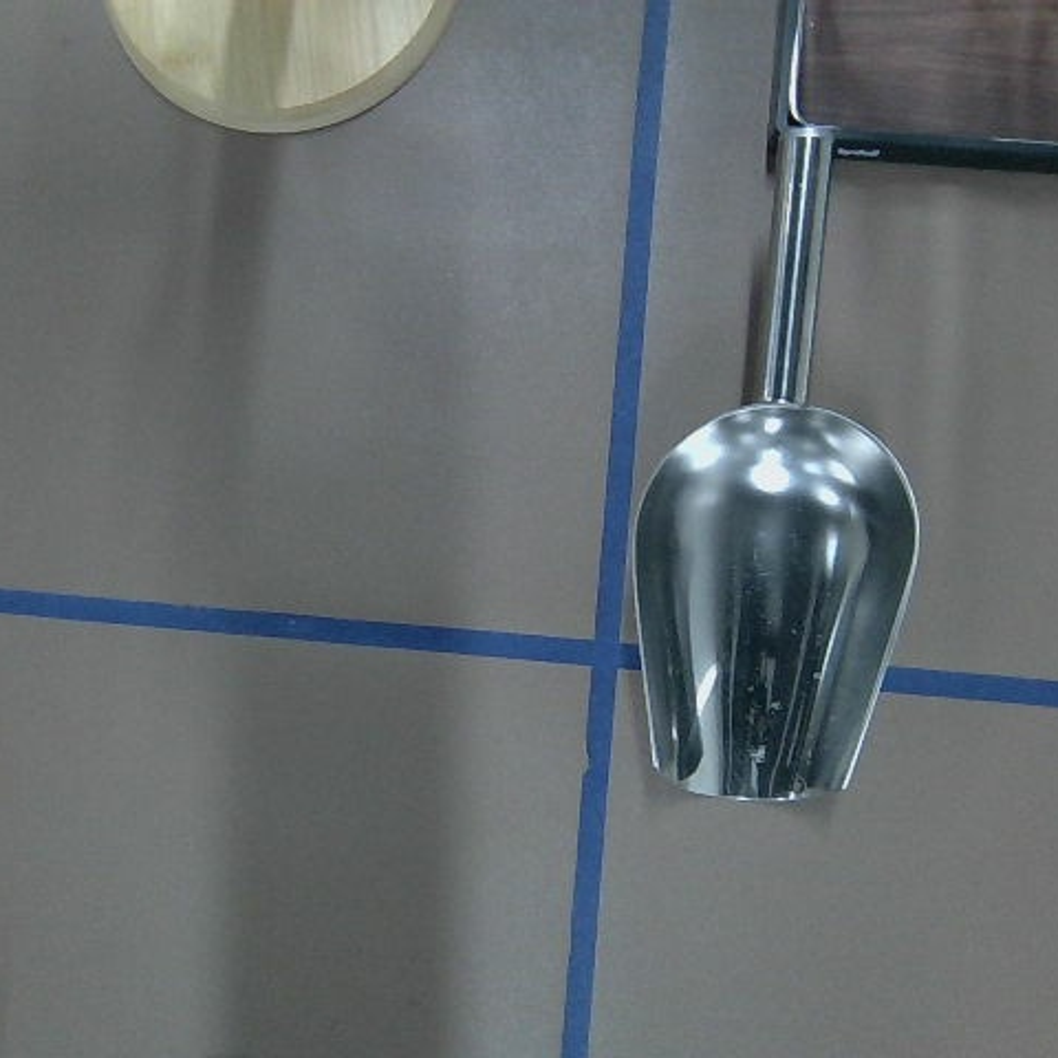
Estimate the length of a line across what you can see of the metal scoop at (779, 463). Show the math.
Actual span: about 8.0 cm
Opposite edges: (662, 463), (898, 463)
Span in the image = 898 - 662 = 236 px
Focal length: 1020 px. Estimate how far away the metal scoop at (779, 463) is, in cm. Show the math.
Distance from the camera = focal length * actual span / span in the image = 1020 * 8.0 / 236 = 34.6 cm
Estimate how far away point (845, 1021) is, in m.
0.380
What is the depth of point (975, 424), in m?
0.394
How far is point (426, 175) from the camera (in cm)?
41.6
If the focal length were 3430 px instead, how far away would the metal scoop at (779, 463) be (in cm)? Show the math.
Distance from the camera = focal length * actual span / span in the image = 3430 * 8.0 / 236 = 116.3 cm
